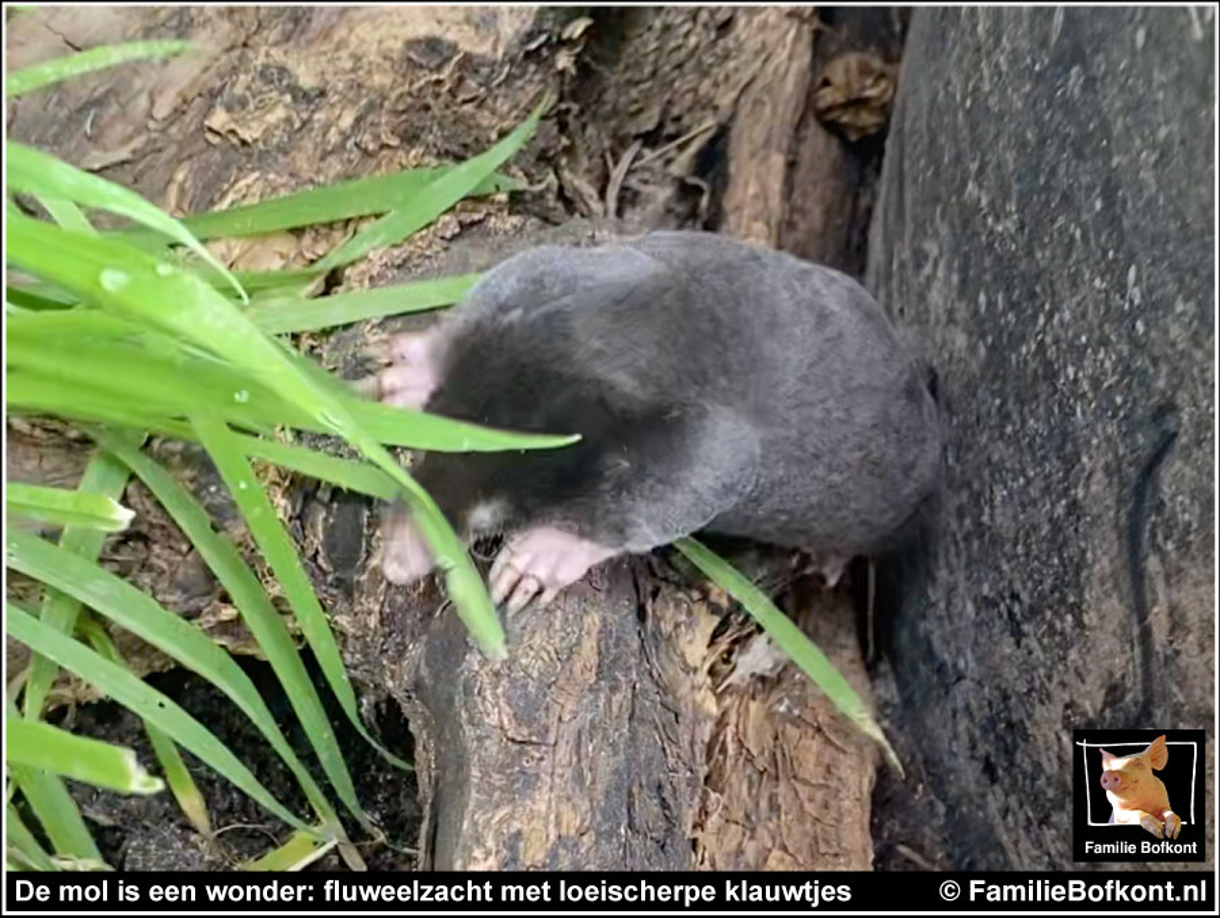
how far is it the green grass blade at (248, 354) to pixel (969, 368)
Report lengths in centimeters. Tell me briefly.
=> The distance from the green grass blade at (248, 354) to pixel (969, 368) is 19.4 centimeters.
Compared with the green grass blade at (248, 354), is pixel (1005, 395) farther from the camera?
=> yes
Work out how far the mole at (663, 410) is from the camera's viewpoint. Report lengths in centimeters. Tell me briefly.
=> The estimated depth of the mole at (663, 410) from the camera is 39.6 centimeters.
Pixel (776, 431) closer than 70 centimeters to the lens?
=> yes
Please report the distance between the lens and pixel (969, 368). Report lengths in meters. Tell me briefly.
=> Pixel (969, 368) appears at a camera distance of 0.432 meters.
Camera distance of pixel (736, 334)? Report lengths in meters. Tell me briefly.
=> Along the camera's viewing axis, pixel (736, 334) is 0.410 meters out.
